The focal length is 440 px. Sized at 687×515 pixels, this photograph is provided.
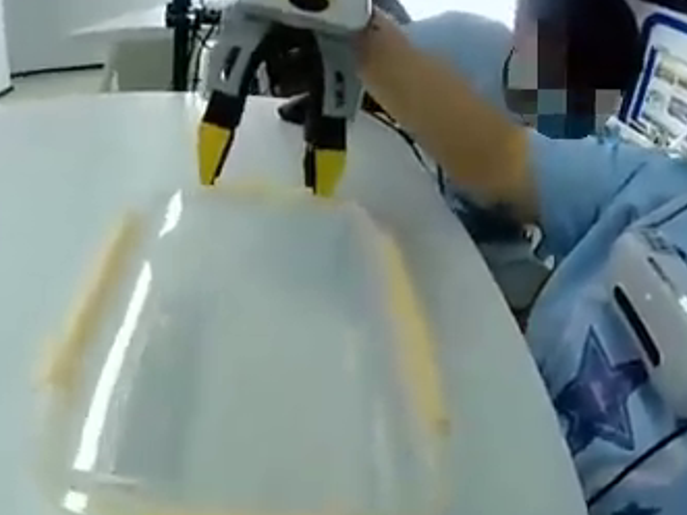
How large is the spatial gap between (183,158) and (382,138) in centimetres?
30.9

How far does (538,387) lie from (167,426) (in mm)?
252

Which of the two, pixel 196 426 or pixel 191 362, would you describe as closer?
pixel 196 426

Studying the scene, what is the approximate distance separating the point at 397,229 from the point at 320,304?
14.7cm

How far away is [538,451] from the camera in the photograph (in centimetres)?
24.2

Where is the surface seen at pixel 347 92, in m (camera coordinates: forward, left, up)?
(0.269, -0.007, 0.106)

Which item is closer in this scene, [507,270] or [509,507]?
[509,507]

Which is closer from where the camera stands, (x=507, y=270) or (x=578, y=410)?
(x=578, y=410)

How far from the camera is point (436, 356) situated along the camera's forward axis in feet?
0.946

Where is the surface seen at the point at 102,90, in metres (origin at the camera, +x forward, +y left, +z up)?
(1.887, 1.140, 0.917)

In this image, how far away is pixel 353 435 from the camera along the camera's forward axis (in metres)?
0.221

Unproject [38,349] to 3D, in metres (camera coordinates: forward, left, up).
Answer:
(0.214, 0.182, -0.050)

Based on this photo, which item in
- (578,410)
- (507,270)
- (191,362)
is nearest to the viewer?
(191,362)

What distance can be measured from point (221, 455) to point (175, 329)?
0.094 metres

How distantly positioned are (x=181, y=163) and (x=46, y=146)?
199mm

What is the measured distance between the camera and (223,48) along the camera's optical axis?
0.246 meters

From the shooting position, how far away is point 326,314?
0.294 meters

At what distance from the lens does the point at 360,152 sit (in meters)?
0.571

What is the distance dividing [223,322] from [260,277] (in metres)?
0.055

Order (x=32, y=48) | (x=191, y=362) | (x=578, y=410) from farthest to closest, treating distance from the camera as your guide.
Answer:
(x=32, y=48), (x=578, y=410), (x=191, y=362)

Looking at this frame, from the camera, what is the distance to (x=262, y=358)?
0.251 m

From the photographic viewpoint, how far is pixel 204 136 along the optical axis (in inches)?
9.76

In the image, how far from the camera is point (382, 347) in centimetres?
28.0
